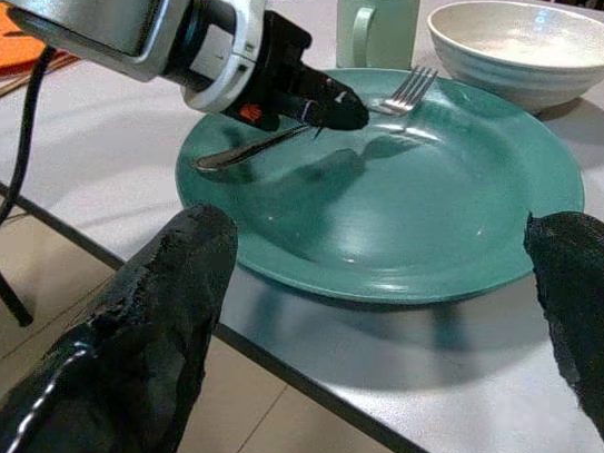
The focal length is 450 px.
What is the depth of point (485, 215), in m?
0.253
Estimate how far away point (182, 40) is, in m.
0.193
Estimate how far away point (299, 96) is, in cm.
24.2
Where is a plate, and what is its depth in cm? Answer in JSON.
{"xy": [402, 210], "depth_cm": 26.2}
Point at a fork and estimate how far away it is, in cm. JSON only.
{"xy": [404, 99], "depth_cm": 33.8}
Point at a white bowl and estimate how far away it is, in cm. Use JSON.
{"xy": [537, 55], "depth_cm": 40.3}
